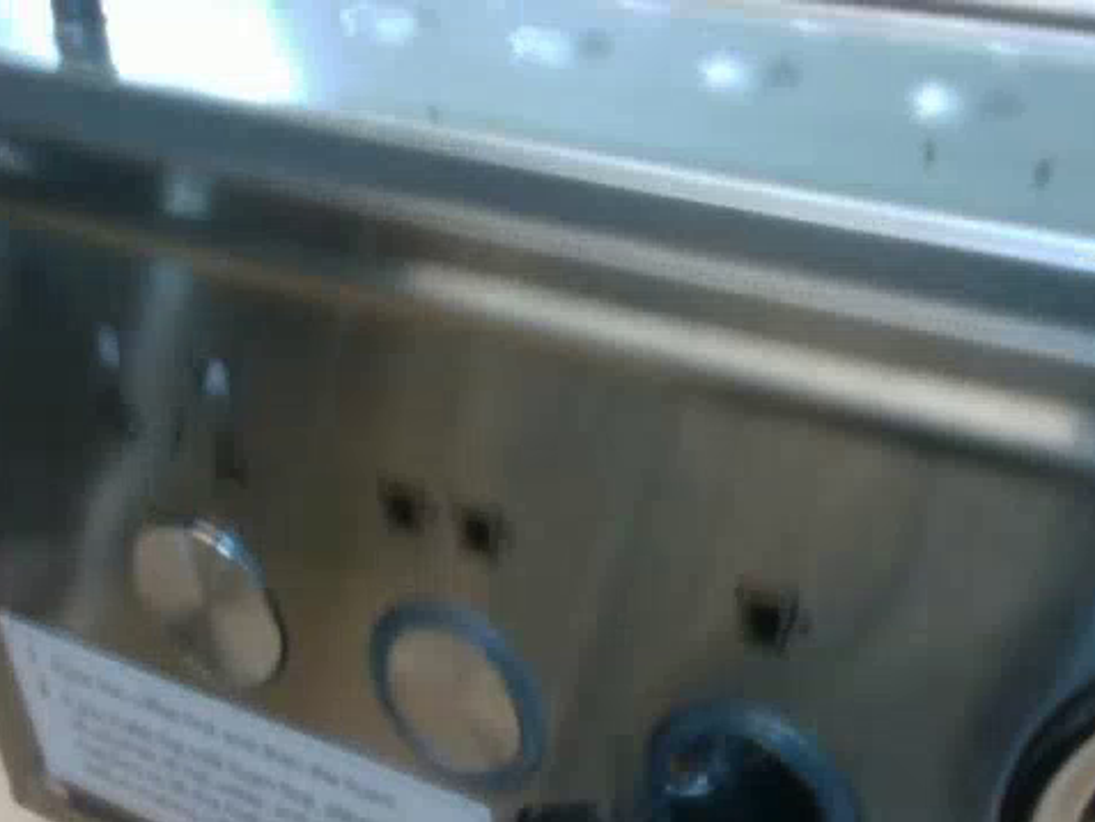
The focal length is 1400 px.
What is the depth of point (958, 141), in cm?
10.1
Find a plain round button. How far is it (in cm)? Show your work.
Location: (196, 575)
Edge pixels: (155, 526), (271, 675)
Span in pixels = sqrt((271 - 155)^2 + (675 - 526)^2) = 189 px
True span ≈ 1.9 cm
Depth = focal length * true span / span in pixels = 1400 * 1.9 / 189 = 14.1 cm
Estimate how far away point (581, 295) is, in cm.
10.2
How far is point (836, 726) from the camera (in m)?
0.11
